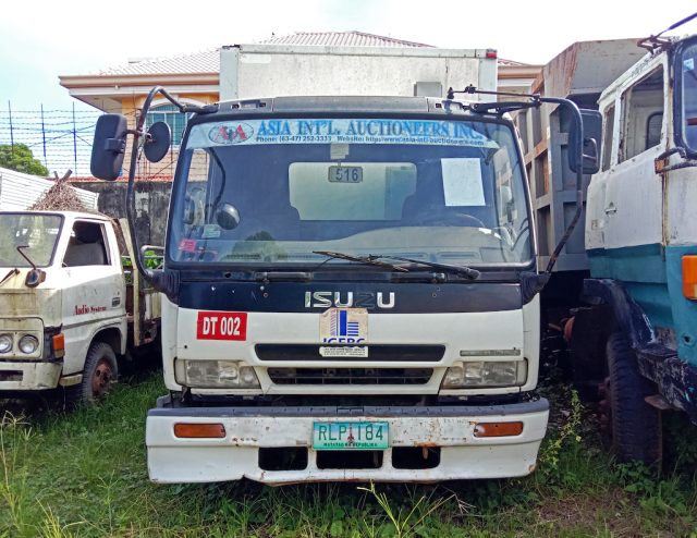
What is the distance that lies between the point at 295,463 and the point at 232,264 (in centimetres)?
117

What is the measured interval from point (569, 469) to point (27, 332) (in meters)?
4.10

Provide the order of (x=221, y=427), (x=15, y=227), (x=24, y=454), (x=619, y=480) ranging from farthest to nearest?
(x=15, y=227), (x=24, y=454), (x=619, y=480), (x=221, y=427)

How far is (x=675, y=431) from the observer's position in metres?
3.91

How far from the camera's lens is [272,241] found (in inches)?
129

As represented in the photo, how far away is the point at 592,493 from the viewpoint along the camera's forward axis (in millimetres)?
3670

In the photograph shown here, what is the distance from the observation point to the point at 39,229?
5.41 metres

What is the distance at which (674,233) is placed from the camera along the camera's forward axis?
3127 mm

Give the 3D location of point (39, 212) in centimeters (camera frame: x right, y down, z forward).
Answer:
(-279, -51, 546)

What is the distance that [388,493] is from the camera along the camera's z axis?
3.55 meters

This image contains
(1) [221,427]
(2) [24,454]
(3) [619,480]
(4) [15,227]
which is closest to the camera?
(1) [221,427]

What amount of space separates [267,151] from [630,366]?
8.60ft

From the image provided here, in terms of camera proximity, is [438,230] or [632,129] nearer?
[438,230]

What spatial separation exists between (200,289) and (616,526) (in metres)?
2.64

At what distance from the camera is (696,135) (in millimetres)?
3070

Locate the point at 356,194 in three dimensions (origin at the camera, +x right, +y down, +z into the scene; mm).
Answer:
(47, -428, 3467)

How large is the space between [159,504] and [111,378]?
99.7 inches

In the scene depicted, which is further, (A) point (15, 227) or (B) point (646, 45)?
(A) point (15, 227)

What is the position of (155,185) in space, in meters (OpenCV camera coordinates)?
(-3.61, -1.56, 11.27)

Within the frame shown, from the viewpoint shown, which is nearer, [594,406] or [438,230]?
[438,230]

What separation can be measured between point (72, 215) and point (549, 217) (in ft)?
14.3

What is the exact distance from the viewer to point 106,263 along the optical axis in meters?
5.96

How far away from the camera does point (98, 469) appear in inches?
163
